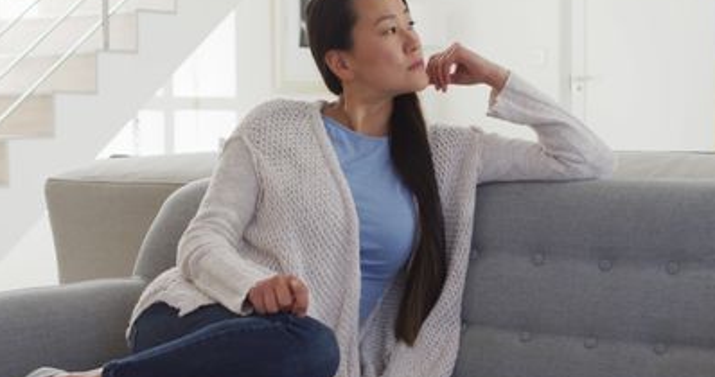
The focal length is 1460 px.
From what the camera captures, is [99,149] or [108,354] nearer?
[108,354]

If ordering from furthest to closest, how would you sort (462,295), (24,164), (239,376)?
(24,164), (462,295), (239,376)

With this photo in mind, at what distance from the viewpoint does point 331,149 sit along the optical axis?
8.72ft

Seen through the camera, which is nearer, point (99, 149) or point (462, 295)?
point (462, 295)

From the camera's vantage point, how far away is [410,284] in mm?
2636

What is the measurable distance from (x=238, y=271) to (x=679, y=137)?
22.6 ft

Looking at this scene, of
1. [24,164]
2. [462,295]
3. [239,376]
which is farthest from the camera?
[24,164]

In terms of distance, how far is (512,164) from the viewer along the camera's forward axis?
2686 millimetres

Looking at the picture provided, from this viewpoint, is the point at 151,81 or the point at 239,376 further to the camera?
the point at 151,81

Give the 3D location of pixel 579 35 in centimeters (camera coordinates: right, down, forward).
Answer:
(143, -99, 944)

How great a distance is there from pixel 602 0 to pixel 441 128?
6819 millimetres

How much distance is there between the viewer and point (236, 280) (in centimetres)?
243

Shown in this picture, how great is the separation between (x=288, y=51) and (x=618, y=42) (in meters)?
2.09

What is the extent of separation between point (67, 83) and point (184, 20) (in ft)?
2.10

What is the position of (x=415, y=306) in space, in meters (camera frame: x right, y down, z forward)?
(0.10, 0.21, 2.63)

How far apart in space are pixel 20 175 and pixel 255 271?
147 inches

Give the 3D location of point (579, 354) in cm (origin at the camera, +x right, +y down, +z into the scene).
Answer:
(38, 29, 252)

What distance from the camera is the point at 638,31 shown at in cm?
914

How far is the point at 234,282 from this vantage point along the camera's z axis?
2434 mm

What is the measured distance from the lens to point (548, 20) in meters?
9.47

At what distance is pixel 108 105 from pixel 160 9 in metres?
0.72

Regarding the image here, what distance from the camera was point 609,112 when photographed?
9.30 meters

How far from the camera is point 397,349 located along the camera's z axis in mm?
2639
